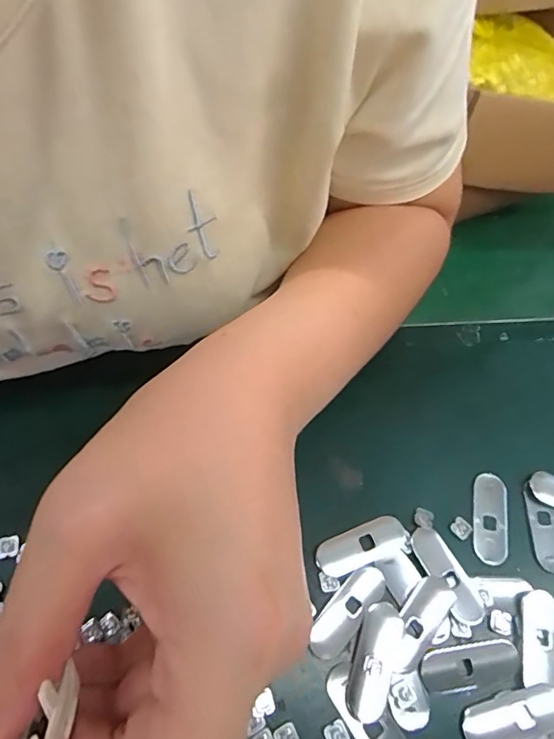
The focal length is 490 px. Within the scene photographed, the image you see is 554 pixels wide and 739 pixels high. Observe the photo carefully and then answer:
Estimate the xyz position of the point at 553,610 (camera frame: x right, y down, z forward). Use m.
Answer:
(0.143, 0.125, 0.255)

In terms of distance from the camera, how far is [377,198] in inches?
10.09

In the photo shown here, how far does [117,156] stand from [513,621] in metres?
0.28

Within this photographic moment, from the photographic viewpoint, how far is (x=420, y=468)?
293 millimetres

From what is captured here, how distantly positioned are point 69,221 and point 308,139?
9.7cm

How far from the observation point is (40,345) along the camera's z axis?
0.766 feet

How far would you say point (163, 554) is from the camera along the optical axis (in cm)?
10.9

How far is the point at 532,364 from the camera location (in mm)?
338

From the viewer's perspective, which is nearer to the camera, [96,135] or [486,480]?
[96,135]

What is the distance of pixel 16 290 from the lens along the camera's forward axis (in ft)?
0.67

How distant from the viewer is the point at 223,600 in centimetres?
10.2

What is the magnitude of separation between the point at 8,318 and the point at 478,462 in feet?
0.87

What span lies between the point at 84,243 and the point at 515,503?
266 mm

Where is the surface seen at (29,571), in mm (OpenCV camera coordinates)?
(-57, 46, 113)

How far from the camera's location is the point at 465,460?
0.30 metres

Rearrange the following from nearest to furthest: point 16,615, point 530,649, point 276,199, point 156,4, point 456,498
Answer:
point 16,615, point 156,4, point 276,199, point 530,649, point 456,498

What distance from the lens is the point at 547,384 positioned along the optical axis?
332mm

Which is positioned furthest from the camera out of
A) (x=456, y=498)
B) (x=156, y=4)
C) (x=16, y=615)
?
(x=456, y=498)

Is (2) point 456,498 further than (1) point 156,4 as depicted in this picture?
Yes

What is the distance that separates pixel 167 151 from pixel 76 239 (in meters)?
0.05

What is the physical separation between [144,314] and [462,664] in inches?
8.94

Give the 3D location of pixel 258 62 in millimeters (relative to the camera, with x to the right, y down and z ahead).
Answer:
(-6, -106, 169)
